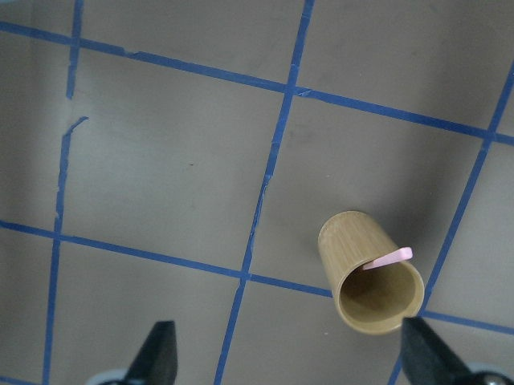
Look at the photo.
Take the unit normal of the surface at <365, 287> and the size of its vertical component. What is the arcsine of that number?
5 deg.
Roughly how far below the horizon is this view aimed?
74 deg.
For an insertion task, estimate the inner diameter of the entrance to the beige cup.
7.4 cm.
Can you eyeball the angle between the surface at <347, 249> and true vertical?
1 deg.
